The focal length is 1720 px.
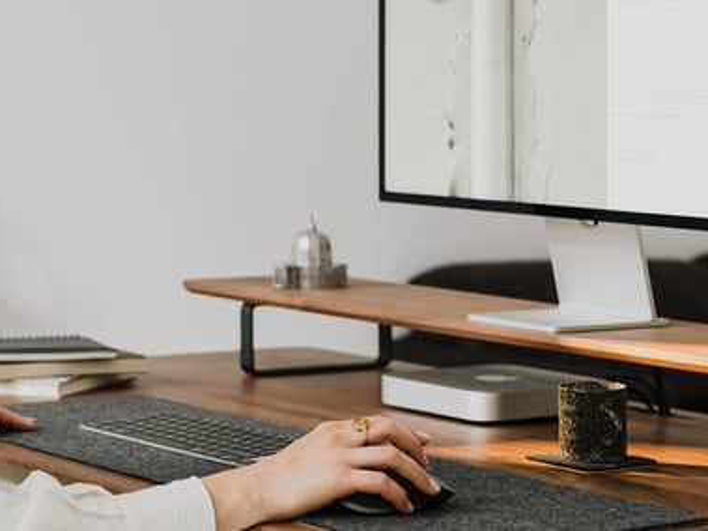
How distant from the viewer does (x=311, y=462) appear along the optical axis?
1.47m

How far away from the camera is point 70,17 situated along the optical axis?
356cm

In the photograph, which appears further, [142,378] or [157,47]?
[157,47]

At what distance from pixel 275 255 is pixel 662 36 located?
209cm

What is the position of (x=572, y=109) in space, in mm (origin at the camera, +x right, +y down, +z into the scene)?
(255, -182, 2005)

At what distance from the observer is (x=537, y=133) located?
208 cm

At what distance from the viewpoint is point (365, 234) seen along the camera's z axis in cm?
397

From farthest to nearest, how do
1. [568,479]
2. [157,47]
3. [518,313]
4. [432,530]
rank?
[157,47], [518,313], [568,479], [432,530]

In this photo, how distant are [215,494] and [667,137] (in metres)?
0.70

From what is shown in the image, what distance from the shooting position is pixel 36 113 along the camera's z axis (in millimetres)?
3544

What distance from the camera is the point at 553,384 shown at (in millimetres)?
2090

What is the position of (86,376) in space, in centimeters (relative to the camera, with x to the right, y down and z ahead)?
(-35, 15, 230)

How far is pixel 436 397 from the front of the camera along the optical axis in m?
2.09

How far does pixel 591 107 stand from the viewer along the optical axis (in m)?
1.97

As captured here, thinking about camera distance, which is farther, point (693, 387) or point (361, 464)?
point (693, 387)

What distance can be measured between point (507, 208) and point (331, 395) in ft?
1.14

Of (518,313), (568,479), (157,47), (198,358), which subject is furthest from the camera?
(157,47)

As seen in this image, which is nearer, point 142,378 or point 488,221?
point 142,378

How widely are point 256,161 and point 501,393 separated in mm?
1895

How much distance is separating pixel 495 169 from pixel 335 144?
5.83 ft

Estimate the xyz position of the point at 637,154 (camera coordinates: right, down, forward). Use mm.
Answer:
(314, -123, 1895)

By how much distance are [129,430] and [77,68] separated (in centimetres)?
182

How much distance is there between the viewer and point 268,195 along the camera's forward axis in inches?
152
